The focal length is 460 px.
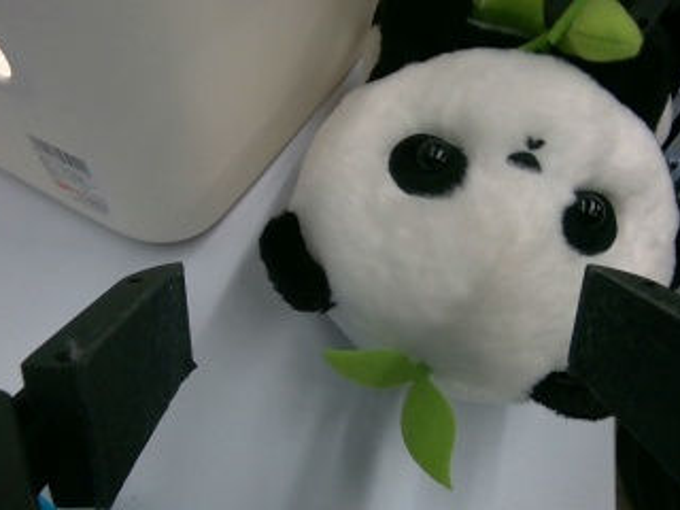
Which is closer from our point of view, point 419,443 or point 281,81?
point 419,443

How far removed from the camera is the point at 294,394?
0.196m

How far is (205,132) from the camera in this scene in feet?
0.528

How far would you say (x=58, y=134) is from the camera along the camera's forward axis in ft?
0.509

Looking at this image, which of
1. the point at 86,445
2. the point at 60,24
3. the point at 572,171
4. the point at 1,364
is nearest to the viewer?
the point at 86,445

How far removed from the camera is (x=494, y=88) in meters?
0.139

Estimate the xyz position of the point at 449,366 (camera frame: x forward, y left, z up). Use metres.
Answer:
(0.150, -0.036, -0.036)

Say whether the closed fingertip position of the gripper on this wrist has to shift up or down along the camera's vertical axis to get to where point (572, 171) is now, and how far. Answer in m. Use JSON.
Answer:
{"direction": "up", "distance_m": 0.032}

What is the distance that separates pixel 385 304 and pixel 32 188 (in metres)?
0.188

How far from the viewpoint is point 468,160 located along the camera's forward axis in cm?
13.9

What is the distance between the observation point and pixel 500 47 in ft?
0.598

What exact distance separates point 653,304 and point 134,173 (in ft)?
0.506

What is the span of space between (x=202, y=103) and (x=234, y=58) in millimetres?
19

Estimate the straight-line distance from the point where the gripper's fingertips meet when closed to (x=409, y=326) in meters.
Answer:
0.040

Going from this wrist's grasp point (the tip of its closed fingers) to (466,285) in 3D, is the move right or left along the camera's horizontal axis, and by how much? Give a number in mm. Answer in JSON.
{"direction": "right", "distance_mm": 28}

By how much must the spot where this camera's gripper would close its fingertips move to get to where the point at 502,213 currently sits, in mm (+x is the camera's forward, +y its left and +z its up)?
(19, -37, 20)

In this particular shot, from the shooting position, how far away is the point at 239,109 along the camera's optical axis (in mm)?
175

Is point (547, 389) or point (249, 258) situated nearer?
point (547, 389)

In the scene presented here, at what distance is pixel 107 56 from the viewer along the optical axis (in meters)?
0.117

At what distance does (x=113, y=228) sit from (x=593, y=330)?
0.193m

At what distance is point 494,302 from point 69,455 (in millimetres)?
111

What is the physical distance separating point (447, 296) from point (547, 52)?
0.303ft

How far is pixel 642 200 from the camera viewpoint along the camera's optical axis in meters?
0.140

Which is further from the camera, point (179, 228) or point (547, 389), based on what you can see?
point (179, 228)

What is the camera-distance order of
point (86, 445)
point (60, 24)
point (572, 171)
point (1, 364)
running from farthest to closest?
point (1, 364) > point (572, 171) > point (60, 24) > point (86, 445)

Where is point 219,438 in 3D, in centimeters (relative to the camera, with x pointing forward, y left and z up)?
(18.2, 4.8, -7.3)

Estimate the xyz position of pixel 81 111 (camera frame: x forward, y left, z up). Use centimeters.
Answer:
(13.9, 7.8, 4.3)
